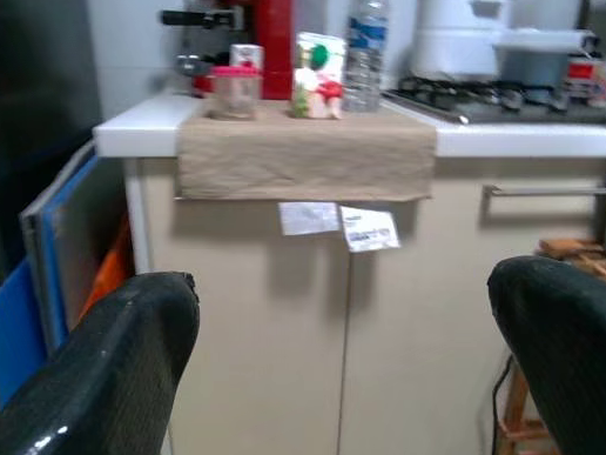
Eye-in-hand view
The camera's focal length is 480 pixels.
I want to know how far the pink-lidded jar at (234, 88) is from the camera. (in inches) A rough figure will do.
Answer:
About 24 in.
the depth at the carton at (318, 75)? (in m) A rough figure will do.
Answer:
About 0.64 m.
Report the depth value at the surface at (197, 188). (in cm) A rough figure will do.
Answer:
About 57 cm.
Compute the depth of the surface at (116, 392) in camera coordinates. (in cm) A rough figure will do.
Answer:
About 6 cm.
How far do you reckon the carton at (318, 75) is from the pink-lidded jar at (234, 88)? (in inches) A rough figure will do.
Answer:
About 5 in.
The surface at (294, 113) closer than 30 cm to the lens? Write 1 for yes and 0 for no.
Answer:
0
